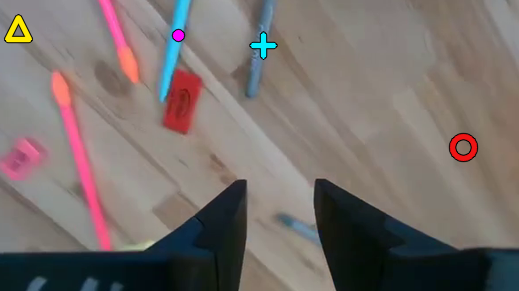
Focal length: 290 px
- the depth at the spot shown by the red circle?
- around 8.6 inches
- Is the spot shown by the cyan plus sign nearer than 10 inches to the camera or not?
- yes
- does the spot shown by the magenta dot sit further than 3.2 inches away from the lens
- yes
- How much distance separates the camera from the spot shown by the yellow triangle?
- around 8.3 inches
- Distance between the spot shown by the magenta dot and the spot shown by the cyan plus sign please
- around 2.4 inches
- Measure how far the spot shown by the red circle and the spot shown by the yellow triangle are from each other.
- around 13.7 inches
